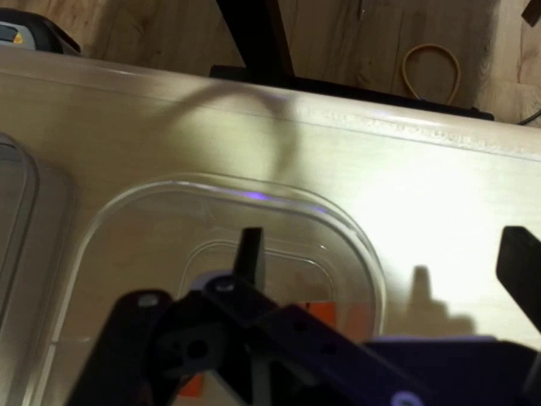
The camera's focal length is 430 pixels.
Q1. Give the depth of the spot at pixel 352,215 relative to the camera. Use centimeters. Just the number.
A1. 25.6

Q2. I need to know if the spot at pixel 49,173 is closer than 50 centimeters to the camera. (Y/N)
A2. Y.

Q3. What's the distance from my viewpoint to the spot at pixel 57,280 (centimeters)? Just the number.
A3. 28.2

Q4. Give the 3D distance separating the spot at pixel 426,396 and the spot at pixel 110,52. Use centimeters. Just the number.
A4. 128.7

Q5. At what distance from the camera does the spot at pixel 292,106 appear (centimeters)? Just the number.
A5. 27.5

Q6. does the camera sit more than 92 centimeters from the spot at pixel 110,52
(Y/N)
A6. Y.

